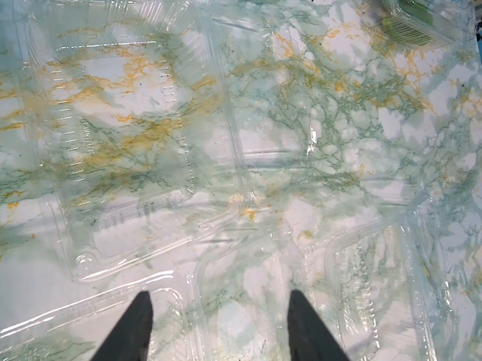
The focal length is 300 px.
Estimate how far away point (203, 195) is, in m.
0.275
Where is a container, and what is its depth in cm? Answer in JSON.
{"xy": [130, 128], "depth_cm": 25.4}
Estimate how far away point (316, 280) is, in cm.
32.0
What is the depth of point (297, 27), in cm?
36.3
